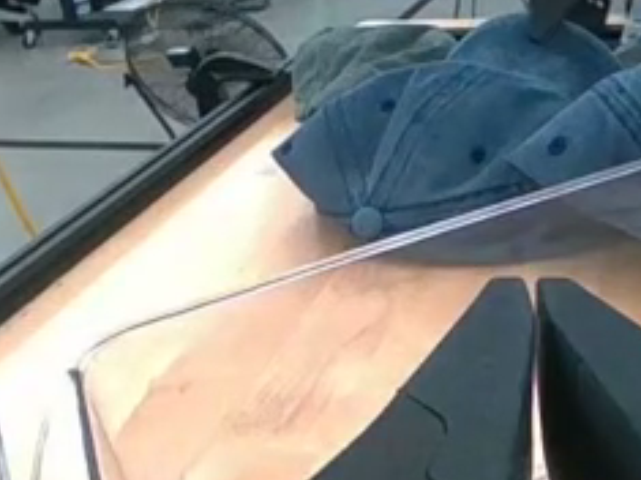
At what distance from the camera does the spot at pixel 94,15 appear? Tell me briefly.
504 cm.
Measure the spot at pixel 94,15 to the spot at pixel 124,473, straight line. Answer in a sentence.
The distance is about 500 cm.
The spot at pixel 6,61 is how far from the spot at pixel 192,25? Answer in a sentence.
I'd say 226 cm.
